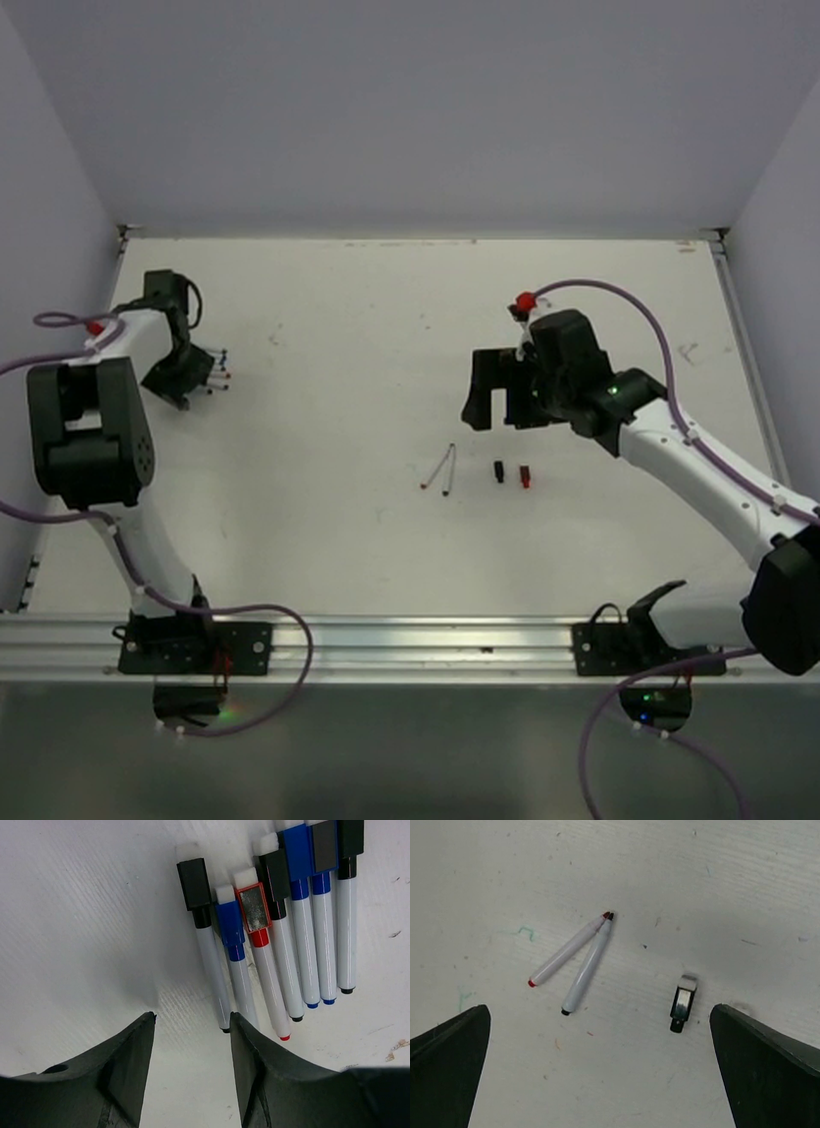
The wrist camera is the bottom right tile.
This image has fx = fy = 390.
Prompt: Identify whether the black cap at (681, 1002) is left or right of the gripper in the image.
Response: right

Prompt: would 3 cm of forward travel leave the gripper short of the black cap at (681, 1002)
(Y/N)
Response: Y

